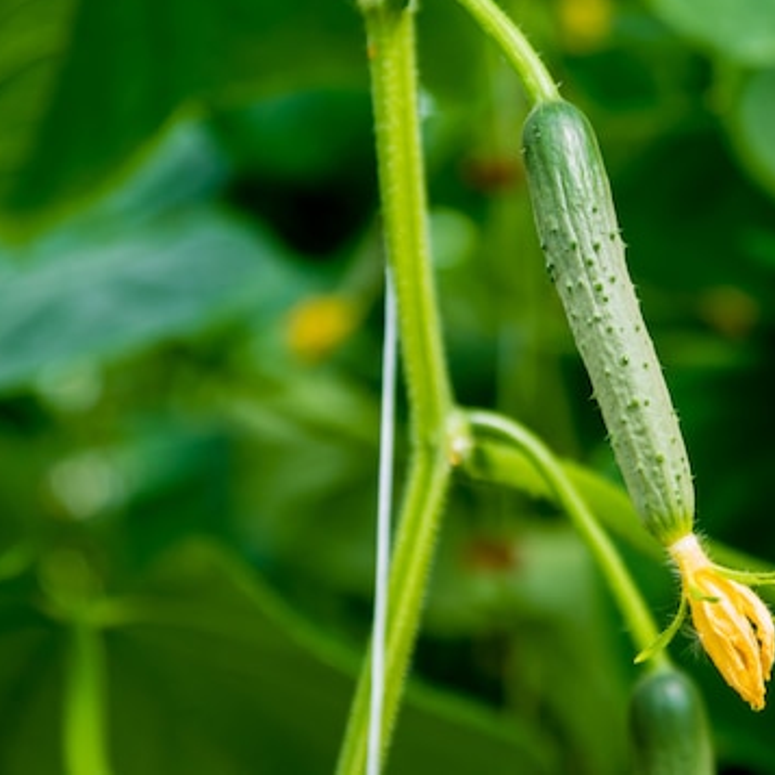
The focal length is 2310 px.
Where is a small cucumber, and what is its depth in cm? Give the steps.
Location: (606, 313)
Endpoints: (541, 105), (671, 539)
Apparent size = sqrt((671 - 541)^2 + (539 - 105)^2) = 453 px
Physical size ≈ 7.9 cm
Depth = focal length * physical size / apparent size = 2310 * 7.9 / 453 = 40.3 cm
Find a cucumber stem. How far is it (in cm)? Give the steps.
Location: (578, 522)
Endpoints: (498, 413), (663, 661)
Apparent size = sqrt((663 - 498)^2 + (661 - 413)^2) = 298 px
Physical size ≈ 5.9 cm
Depth = focal length * physical size / apparent size = 2310 * 5.9 / 298 = 45.7 cm
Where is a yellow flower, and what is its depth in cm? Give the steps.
Location: (728, 621)
Endpoints: (684, 537), (763, 706)
Apparent size = sqrt((763 - 684)^2 + (706 - 537)^2) = 187 px
Physical size ≈ 3.1 cm
Depth = focal length * physical size / apparent size = 2310 * 3.1 / 187 = 38.3 cm
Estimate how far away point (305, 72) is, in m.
0.720
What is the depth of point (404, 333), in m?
0.467
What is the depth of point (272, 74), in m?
0.724
